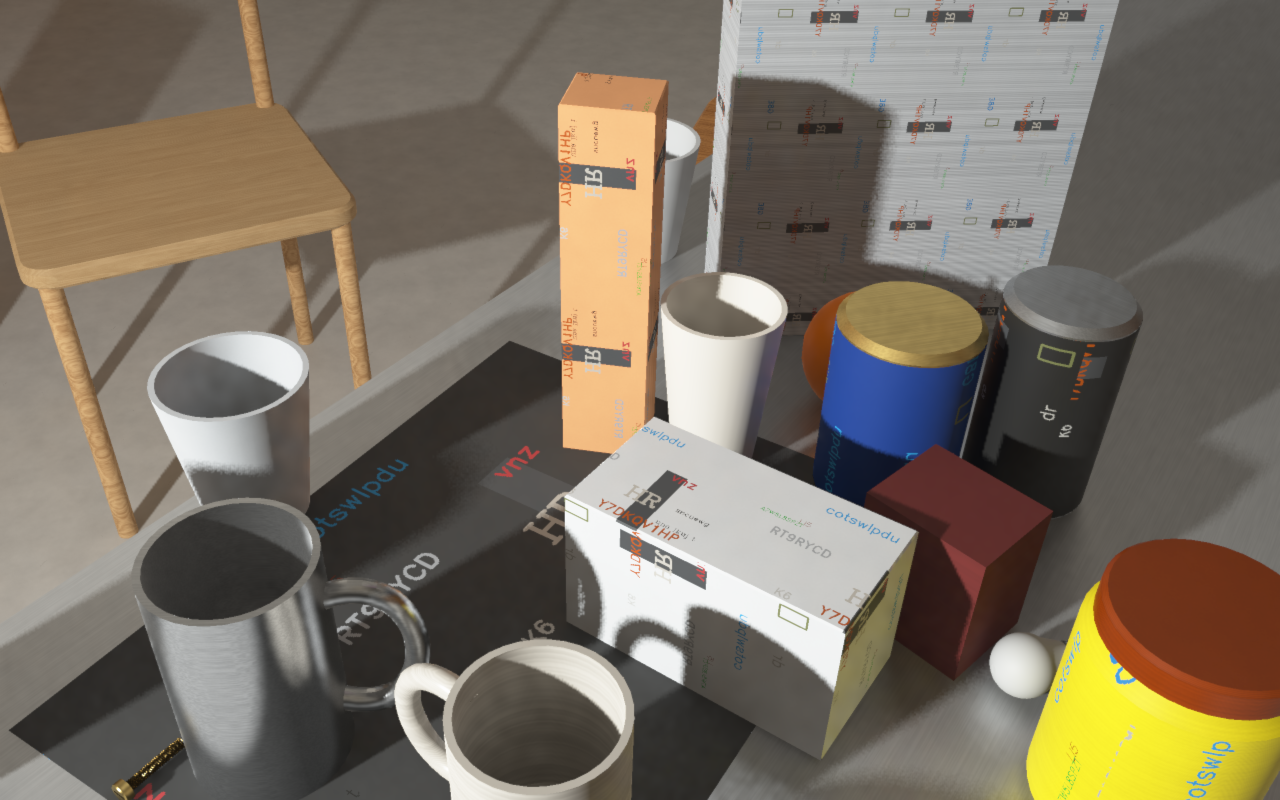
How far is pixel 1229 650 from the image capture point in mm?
404

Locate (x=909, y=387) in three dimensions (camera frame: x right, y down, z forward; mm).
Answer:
(128, -6, 556)

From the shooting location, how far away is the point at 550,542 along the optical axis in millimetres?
599

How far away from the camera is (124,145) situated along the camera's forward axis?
1.76 metres

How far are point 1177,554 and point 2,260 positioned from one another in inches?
96.94

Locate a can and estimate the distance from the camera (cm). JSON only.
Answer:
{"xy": [1052, 381], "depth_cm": 56.5}

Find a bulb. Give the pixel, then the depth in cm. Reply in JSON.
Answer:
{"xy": [1026, 664], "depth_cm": 51.0}

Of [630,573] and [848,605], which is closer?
[848,605]

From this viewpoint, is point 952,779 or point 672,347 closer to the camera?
point 952,779

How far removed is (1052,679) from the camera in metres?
0.51

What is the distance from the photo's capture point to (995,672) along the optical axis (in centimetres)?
52.0

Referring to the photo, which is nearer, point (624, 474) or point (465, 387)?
point (624, 474)

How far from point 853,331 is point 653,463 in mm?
121

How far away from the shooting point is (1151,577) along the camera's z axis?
431 millimetres

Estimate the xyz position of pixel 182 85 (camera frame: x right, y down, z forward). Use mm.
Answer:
(-1212, -833, 3109)

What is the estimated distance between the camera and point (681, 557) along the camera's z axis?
48.3 cm

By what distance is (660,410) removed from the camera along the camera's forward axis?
690 mm

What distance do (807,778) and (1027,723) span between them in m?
0.10

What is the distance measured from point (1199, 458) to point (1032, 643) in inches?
8.82
